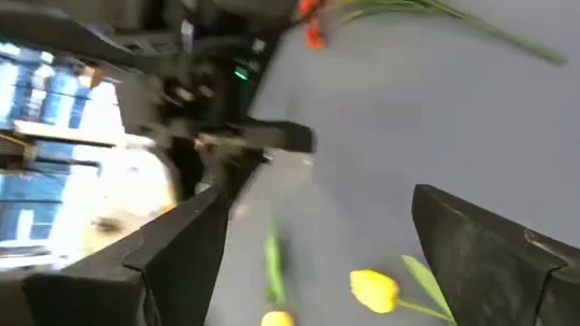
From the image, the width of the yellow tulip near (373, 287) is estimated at 5 centimetres.
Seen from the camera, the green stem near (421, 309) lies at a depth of 31 centimetres.
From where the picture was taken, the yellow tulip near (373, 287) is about 32 centimetres away.
